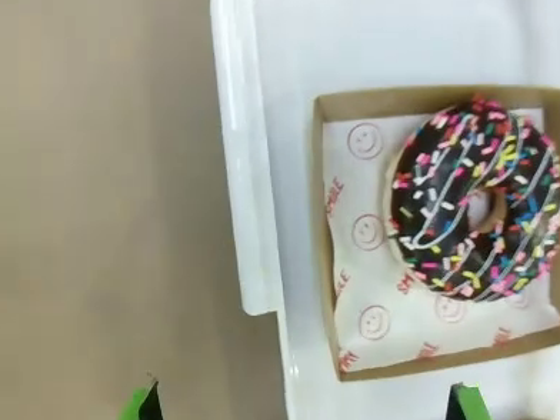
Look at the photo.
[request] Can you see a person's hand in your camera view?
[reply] No, there is no person's hand in view.
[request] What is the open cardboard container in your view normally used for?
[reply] It is normally used for holding and carrying food.
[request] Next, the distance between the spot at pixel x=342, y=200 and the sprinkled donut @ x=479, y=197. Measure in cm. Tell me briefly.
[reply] About 7 cm.
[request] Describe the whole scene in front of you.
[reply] A chocolate-coated donut with colorful sprinkles and light icing stripes sits in an open cardboard box lined with paper printed with red smiley faces. The box rests on a white surface on the right, with a plain brownish surface on the left. Two green-and-black gripper tips show at the bottom edge of the view.
